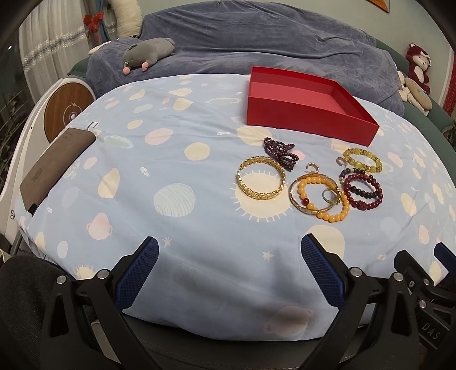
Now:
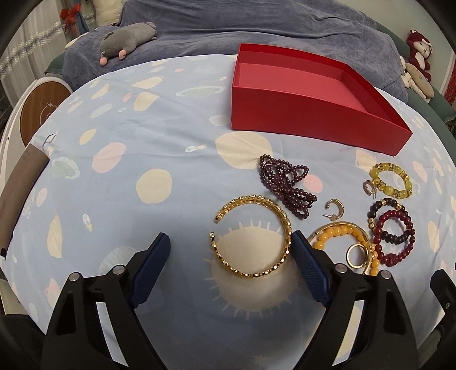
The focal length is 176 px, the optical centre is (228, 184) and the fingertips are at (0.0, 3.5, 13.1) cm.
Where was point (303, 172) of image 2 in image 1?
[291, 147]
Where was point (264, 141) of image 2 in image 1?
[267, 131]
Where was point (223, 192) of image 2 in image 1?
[242, 155]
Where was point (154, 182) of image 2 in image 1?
[197, 149]
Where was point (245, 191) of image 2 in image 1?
[256, 155]
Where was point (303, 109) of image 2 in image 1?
[297, 112]
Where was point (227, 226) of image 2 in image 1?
[244, 172]
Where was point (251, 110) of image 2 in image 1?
[260, 112]
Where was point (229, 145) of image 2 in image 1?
[245, 132]
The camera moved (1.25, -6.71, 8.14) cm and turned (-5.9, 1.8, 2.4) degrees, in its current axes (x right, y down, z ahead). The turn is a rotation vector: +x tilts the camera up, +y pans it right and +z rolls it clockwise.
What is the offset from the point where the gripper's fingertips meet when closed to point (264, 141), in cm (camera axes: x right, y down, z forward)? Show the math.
Same point in image 1: (267, 131)
Lens distortion: too large to triangulate
Depth ≈ 16.8 cm
Right of the camera ≈ 3.6 cm
Down from the camera ≈ -4.3 cm
From the fingertips = (right, down, depth) − fingertips = (3.6, -4.3, 16.8) − (0.0, 3.5, 13.1) = (3.6, -7.8, 3.7) cm
Would the fingertips close on that exact spot? no
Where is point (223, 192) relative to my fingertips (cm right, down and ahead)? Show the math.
Same point in image 1: (242, 155)
Lens distortion: small
With the camera's turn undone = (242, 155) rotated by (5.9, -1.8, -2.4) degrees = (235, 136)
Disparity in y = 136 − 192 = -56 px
Pixels from centre = 136 − 184 = -48 px
Depth = (focal length × move down − pixels from centre × move ahead) / disparity = (176 × (-6.71) − (-48) × 8.14) / (-56) = (-1180.96 − (-390.72)) / (-56) = -790.24 / (-56) = 14.1 cm
Right of the camera = (x − centre x) × depth / focal length = (223 − 228) × 14.1 / 176 = -0.4 cm
Down from the camera = (y − centre y) × depth / focal length = (192 − 184) × 14.1 / 176 = 0.6 cm
From the fingertips = (right, down, depth) − fingertips = (-0.4, 0.6, 14.1) − (0.0, 3.5, 13.1) = (-0.4, -2.9, 1.0) cm
Would the fingertips close on that exact spot? no
